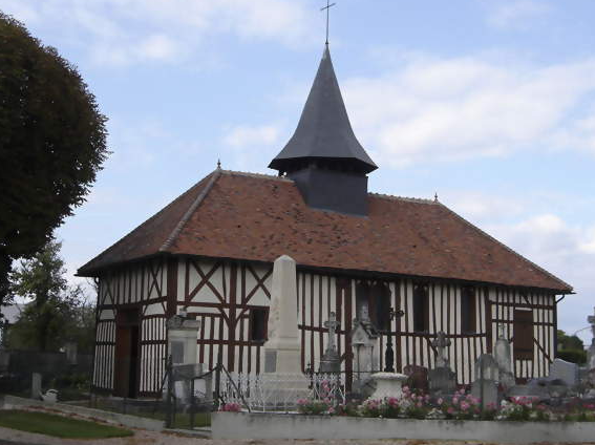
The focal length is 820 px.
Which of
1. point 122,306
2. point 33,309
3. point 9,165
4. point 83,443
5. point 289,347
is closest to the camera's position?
point 83,443

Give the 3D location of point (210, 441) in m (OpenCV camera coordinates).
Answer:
(-1.37, 3.44, 12.81)

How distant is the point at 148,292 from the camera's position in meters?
22.3

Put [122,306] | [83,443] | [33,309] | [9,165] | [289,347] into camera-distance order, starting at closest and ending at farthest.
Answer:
1. [83,443]
2. [289,347]
3. [9,165]
4. [122,306]
5. [33,309]

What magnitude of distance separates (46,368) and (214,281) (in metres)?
8.71

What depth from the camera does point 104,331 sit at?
25189 mm

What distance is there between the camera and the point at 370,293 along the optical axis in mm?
23921

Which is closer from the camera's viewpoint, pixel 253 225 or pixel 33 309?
pixel 253 225

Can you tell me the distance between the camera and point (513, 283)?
25552 millimetres

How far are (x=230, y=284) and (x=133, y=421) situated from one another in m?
6.98

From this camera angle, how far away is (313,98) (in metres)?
28.2

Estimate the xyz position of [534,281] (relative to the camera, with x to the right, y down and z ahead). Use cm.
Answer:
(759, 190, 2625)

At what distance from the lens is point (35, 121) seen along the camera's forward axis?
20.4m

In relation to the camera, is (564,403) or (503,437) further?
(564,403)

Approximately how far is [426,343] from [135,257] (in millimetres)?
8913

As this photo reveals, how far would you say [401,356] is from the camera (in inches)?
934

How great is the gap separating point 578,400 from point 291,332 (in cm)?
619

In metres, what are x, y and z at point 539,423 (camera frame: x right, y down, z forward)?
(3.79, 3.14, 12.80)

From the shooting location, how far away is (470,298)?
2553cm

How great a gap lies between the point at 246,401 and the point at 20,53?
11058 mm

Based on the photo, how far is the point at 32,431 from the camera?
44.6 feet

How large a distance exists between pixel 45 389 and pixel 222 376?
8.58 metres
